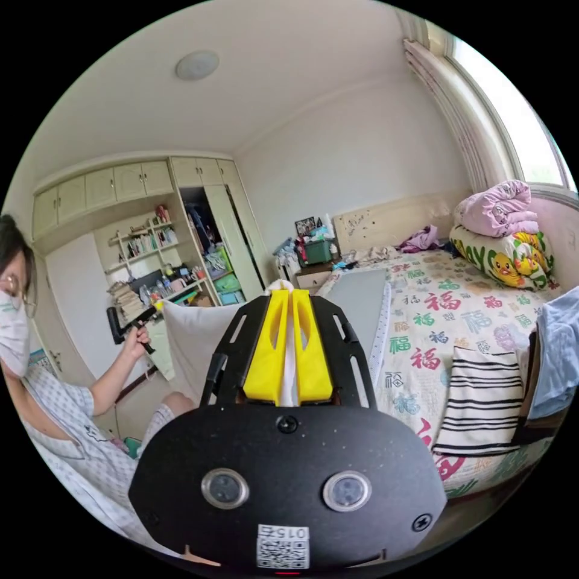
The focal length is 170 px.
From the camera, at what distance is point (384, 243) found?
2079 mm

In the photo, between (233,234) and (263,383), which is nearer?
(263,383)

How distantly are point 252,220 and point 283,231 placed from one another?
0.672 meters

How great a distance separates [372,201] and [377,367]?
2276 mm

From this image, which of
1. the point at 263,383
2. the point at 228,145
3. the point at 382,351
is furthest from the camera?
the point at 228,145

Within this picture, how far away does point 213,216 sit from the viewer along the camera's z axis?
2419 mm

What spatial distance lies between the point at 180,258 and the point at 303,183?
2388 mm

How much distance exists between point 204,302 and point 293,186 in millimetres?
2316

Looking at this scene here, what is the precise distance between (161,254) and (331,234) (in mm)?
2700

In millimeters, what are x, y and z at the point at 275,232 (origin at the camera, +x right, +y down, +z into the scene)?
(-297, -1115, 3009)

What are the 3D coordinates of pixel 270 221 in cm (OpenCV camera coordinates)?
(-38.6, -131.5, 296.4)

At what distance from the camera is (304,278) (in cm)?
237.7

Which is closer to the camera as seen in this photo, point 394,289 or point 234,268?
point 394,289

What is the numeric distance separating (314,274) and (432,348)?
1.820 metres

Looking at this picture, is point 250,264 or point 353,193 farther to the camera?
point 250,264

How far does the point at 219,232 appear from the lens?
2511 millimetres

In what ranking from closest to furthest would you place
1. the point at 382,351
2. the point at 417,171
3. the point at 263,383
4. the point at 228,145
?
the point at 263,383
the point at 382,351
the point at 417,171
the point at 228,145

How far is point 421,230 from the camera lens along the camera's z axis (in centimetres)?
170.6

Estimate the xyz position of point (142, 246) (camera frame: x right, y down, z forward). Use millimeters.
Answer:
(-2231, -696, 1928)

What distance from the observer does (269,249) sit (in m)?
3.193

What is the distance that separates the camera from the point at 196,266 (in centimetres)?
233.3

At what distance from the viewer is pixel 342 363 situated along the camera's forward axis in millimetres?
69

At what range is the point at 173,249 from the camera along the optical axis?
2429 mm
